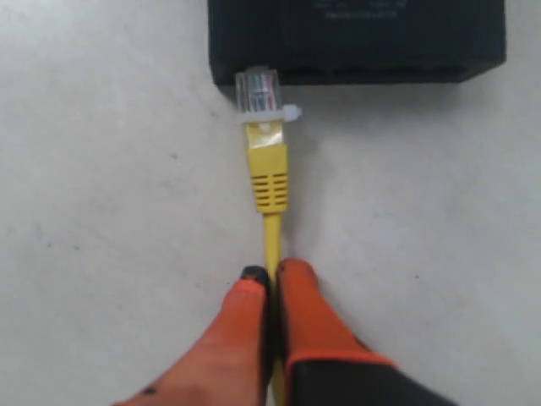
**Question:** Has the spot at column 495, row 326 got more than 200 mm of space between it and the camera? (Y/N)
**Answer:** N

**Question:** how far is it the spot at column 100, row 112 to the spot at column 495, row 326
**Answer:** approximately 146 mm

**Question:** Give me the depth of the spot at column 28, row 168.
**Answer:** approximately 130 mm

